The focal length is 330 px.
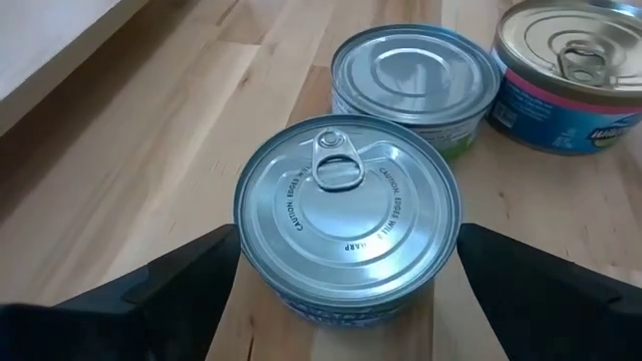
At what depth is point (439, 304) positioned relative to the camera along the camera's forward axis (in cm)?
13.0

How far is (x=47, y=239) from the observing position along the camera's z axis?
155 millimetres

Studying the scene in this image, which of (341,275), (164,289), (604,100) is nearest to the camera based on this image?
(164,289)

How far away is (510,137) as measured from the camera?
177 mm

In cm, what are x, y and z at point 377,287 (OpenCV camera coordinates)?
(1.6, 3.1, 9.8)

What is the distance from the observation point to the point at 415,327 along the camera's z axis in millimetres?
125

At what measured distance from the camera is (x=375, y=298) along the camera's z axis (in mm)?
96

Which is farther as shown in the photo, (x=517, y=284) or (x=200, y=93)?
(x=200, y=93)

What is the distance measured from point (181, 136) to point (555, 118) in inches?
7.80

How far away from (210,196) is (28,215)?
93 mm

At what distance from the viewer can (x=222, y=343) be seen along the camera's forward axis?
125 millimetres

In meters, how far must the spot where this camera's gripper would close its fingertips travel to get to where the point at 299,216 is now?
0.020

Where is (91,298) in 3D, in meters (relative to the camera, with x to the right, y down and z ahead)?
(-0.042, 0.021, 0.059)

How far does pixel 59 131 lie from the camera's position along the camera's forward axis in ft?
0.650

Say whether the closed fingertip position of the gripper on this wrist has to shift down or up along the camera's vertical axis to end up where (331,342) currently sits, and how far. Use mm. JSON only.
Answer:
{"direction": "down", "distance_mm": 42}

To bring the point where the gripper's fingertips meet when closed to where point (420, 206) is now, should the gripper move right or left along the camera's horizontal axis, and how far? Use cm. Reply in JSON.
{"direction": "right", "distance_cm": 2.3}

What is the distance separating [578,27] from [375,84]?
11.2 cm

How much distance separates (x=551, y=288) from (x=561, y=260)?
0.040 feet

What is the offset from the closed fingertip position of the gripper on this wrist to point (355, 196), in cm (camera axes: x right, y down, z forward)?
(0.1, -1.5, 0.5)

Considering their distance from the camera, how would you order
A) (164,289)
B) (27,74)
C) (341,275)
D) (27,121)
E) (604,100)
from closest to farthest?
(164,289) → (341,275) → (604,100) → (27,74) → (27,121)

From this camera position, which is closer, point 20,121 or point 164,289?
point 164,289

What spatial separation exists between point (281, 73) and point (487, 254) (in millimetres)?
179

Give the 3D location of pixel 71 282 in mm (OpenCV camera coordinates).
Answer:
(-112, 44, 142)

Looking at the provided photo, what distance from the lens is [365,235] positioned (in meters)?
0.106

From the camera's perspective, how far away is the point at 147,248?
15.0cm

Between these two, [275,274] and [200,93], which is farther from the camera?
[200,93]

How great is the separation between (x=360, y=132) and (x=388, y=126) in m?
0.011
